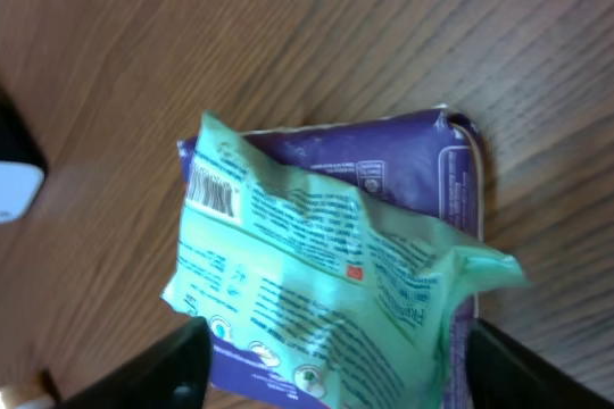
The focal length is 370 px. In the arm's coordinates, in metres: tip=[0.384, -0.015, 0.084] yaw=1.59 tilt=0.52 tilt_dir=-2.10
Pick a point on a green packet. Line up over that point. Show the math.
Green packet: at (331, 276)
Where the gripper would land: (369, 302)
Gap right in the image ≈ -0.013 m
Gap up in the image ≈ 0.007 m
Image right, in the arm's axes = (cos(yaw), sin(yaw)) = (cos(1.59), sin(1.59)) = (-0.019, 1.000)
Image up, in the arm's axes = (-sin(yaw), cos(yaw)) = (-1.000, -0.019)
Move = gap right × image right + gap up × image up = -0.013 × (-0.019, 1.000) + 0.007 × (-1.000, -0.019) = (-0.007, -0.013) m
Target = tip + move = (0.384, -0.015) + (-0.007, -0.013) = (0.377, -0.028) m
Distance to move = √((-0.007)² + (-0.013)²) = 0.015 m
Already lined up (within 0.02 m)? 0.015 < 0.02, so yes
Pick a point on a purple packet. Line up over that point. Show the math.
Purple packet: at (406, 157)
Where the gripper would land: (369, 302)
Gap right in the image ≈ 0.001 m
Gap up in the image ≈ 0.045 m
Image right, in the arm's axes = (cos(yaw), sin(yaw)) = (cos(1.59), sin(1.59)) = (-0.019, 1.000)
Image up, in the arm's axes = (-sin(yaw), cos(yaw)) = (-1.000, -0.019)
Move = gap right × image right + gap up × image up = 0.001 × (-0.019, 1.000) + 0.045 × (-1.000, -0.019) = (-0.045, 0.000) m
Target = tip + move = (0.384, -0.015) + (-0.045, 0.000) = (0.339, -0.015) m
Distance to move = √((-0.045)² + 0.000²) = 0.045 m
Already lined up (within 0.02 m)? 0.045 ≥ 0.02, so no
